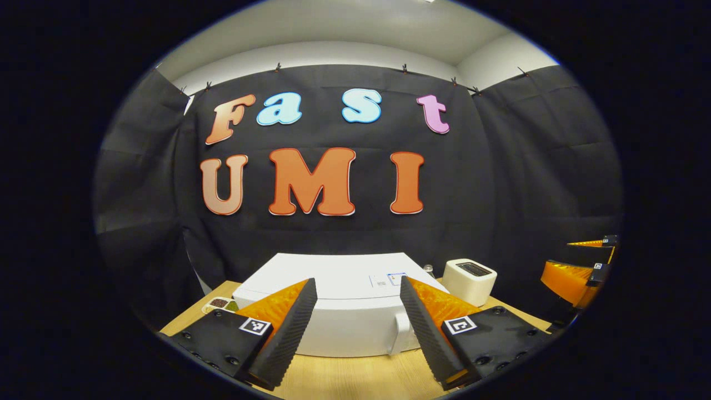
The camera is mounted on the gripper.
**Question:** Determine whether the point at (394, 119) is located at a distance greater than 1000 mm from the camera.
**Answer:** No

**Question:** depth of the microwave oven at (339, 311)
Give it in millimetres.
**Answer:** Around 249 mm

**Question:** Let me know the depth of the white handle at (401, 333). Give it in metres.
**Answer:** Around 0.220 m

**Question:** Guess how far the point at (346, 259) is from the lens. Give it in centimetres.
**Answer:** Around 48.9 cm

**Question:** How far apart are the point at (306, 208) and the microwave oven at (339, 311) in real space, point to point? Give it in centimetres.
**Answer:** Around 53.5 cm

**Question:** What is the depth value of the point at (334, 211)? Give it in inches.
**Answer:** Around 28.8 in

